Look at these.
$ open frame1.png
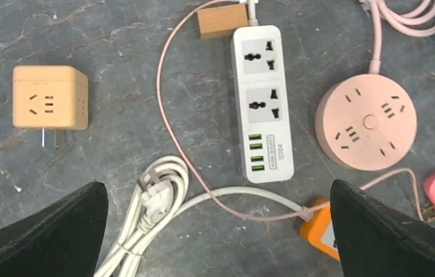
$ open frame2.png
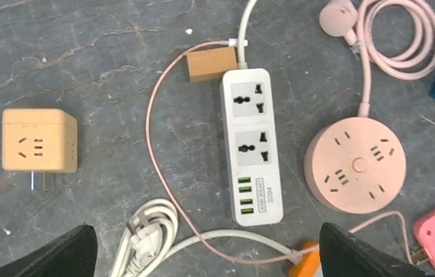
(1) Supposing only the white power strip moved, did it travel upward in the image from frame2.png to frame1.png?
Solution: yes
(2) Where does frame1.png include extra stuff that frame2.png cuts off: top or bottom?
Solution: bottom
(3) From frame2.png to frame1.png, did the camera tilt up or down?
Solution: down
